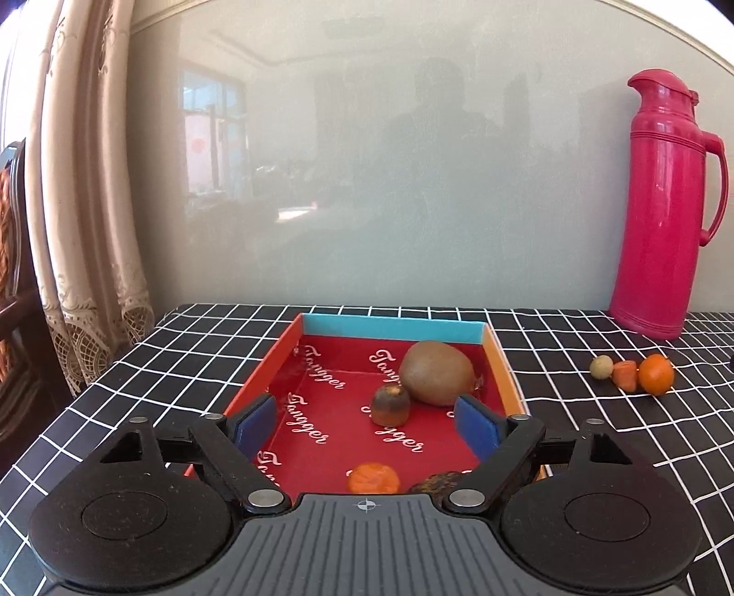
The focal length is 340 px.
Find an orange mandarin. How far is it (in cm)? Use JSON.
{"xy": [656, 373], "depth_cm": 24.4}
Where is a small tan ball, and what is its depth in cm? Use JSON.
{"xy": [601, 366], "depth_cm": 28.3}
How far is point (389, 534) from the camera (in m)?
0.051
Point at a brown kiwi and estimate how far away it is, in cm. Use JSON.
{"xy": [436, 378], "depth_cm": 25.7}
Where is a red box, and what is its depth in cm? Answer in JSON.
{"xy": [502, 371], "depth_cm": 22.7}
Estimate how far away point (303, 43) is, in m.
0.377
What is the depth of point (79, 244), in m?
0.395
